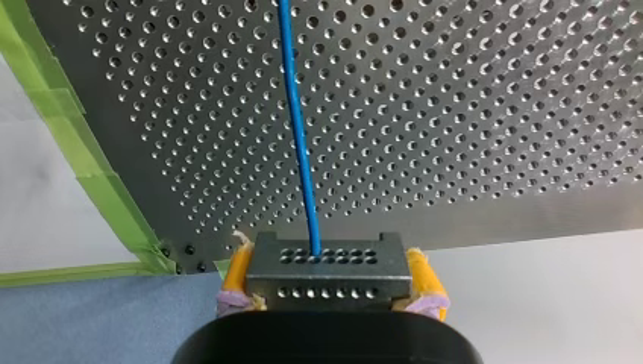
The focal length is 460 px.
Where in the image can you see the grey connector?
(328, 275)

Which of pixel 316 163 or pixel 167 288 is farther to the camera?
pixel 167 288

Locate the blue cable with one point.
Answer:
(299, 135)

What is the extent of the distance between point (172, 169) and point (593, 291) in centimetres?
46.0

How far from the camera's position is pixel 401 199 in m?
0.423

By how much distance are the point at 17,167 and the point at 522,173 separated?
1.508ft

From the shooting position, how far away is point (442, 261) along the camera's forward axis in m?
0.480

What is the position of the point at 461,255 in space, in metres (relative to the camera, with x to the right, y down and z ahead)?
(0.143, 0.063, 0.473)

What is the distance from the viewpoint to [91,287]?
594 mm

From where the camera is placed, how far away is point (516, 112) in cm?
35.2

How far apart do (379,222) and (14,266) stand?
428 mm

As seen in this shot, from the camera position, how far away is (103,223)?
471 mm

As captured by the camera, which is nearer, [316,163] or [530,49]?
[530,49]

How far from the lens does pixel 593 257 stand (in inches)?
18.05

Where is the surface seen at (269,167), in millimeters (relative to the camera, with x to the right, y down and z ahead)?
(-49, -25, 413)

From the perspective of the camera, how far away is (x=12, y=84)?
368 mm

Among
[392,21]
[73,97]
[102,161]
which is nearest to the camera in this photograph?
[392,21]

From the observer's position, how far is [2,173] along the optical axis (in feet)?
1.430

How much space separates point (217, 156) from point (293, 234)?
4.33 inches
